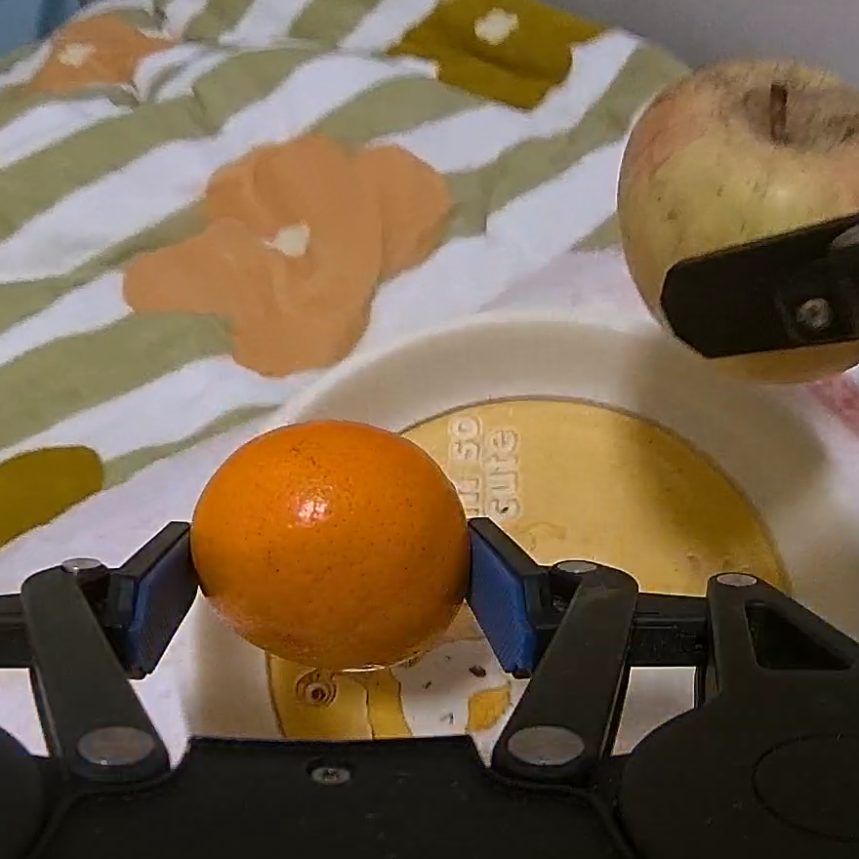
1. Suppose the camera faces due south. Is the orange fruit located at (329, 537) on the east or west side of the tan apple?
East
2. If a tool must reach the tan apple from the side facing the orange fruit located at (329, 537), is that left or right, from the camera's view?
Left
